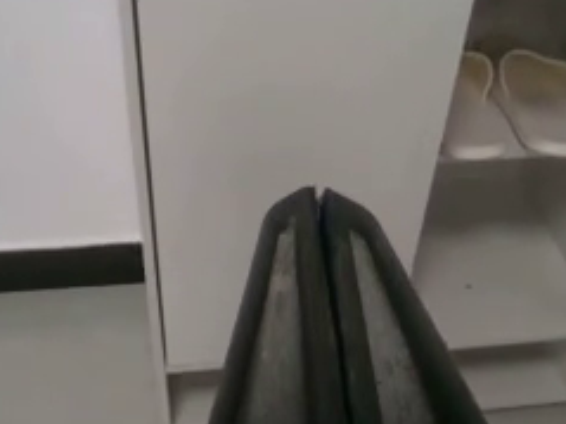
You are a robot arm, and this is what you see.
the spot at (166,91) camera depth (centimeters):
60
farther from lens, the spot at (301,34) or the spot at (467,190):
spot at (467,190)
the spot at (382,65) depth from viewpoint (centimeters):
63
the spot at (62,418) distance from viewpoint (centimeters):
96
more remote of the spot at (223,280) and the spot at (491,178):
spot at (491,178)
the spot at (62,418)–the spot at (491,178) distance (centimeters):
66
